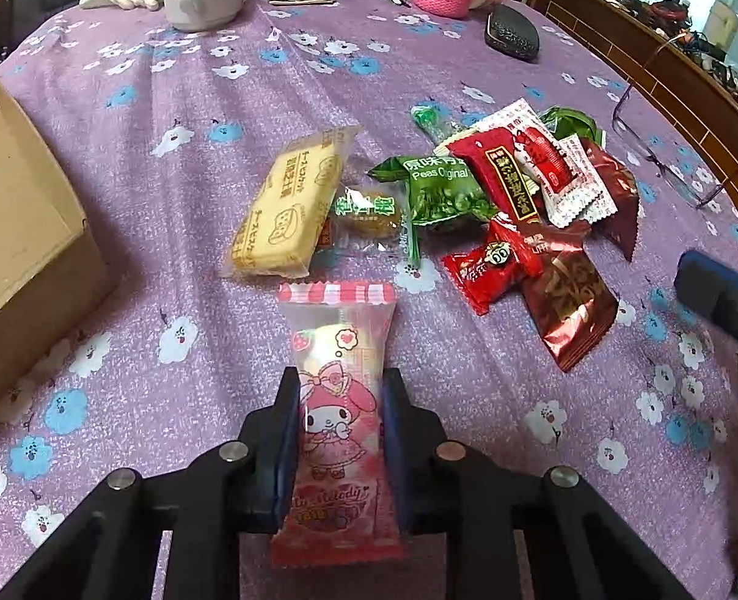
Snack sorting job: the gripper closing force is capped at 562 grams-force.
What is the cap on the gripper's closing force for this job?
562 grams-force
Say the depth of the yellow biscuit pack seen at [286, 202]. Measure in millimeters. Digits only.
150
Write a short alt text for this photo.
A black gripper is positioned around a pink cartoon snack packet on a purple flowered tablecloth, with other wrapped snacks nearby.
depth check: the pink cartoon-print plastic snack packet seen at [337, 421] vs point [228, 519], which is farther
pink cartoon-print plastic snack packet seen at [337, 421]
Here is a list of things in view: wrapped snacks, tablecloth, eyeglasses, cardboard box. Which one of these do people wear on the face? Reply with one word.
Eyeglasses
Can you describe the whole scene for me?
A table is covered with a purple cloth printed with white and blue flowers, and a small pile of wrapped snacks in green, red, brown and yellow sits on it. A black gripper reaches in from the bottom with a pink cartoon packet between its jaws. A cardboard box is at the left edge and a pair of eyeglasses lies at the right.
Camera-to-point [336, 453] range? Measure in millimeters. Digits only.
105
